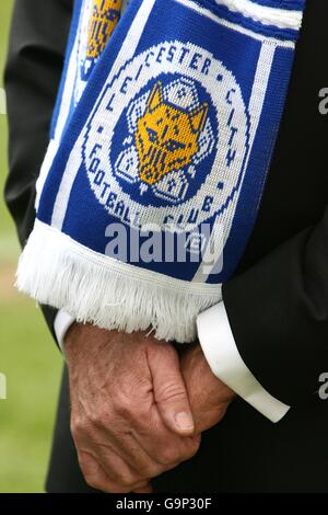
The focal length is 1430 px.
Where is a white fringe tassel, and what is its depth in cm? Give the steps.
Location: (108, 288)
Edge pixels: (21, 260), (196, 317)
Apparent span = sqrt((196 - 21)^2 + (317 - 260)^2) = 184 px
Actual span ≈ 15.7 cm
Depth = focal length * actual span / apparent span = 1430 * 15.7 / 184 = 122.0 cm
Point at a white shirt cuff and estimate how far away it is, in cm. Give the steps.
Location: (233, 363)
Edge pixels: (200, 315), (273, 421)
Apparent span = sqrt((273 - 200)^2 + (421 - 315)^2) = 129 px
Actual span ≈ 10.9 cm
Depth = focal length * actual span / apparent span = 1430 * 10.9 / 129 = 120.8 cm
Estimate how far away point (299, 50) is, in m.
1.186
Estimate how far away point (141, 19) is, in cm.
118.5
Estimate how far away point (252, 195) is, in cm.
119.9
